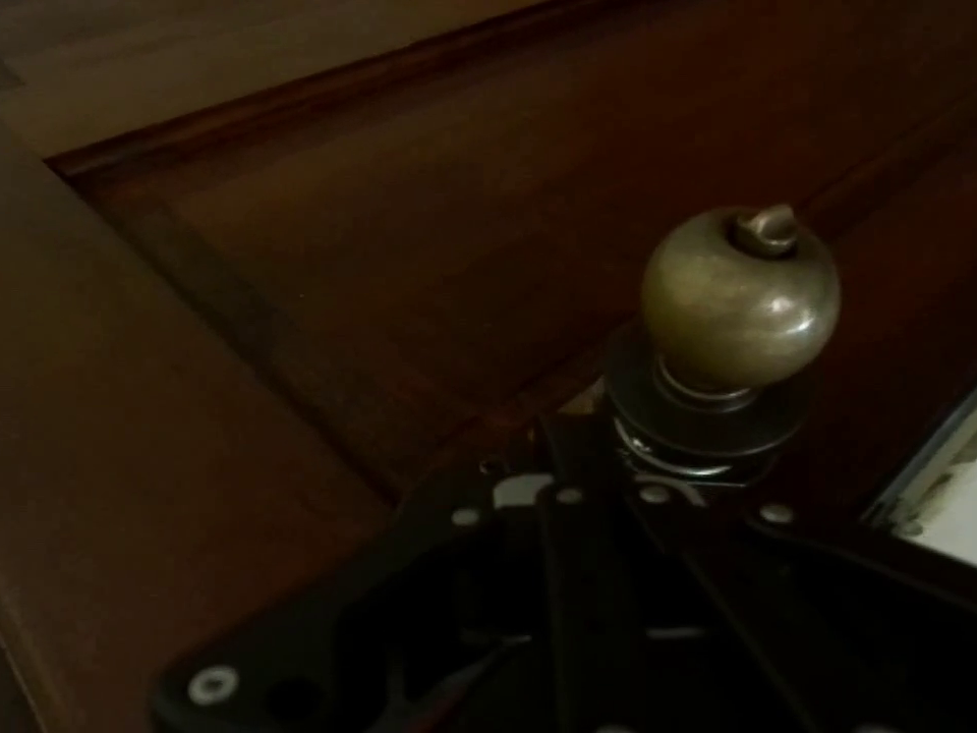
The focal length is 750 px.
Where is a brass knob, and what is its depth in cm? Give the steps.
Position in the image: (740, 278)
Opposite edges: (725, 209), (755, 386)
Size in the image = √((755 - 725)² + (386 - 209)²) = 180 px
True size ≈ 4.9 cm
Depth = focal length × true size / size in the image = 750 × 4.9 / 180 = 20.4 cm
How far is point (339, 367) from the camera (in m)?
0.294
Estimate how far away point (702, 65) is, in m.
0.517
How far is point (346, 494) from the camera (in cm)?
23.0
